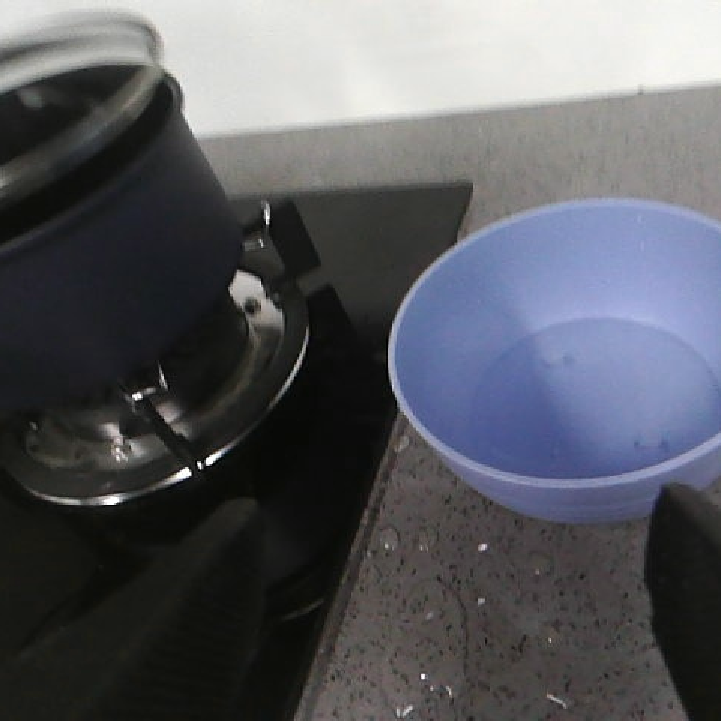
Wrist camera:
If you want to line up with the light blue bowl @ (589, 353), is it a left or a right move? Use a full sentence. Relative to my fingers, the light blue bowl @ (589, 353) is on my right.
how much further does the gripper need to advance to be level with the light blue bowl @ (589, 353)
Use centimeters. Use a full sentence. Moving straight along its axis, the tool tip reaches the level of the light blue bowl @ (589, 353) after 21.9 cm.
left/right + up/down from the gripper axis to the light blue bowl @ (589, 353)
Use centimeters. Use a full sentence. Aligning the claw with the light blue bowl @ (589, 353) in the gripper's frame takes 6.3 cm to the right and 5.3 cm down.
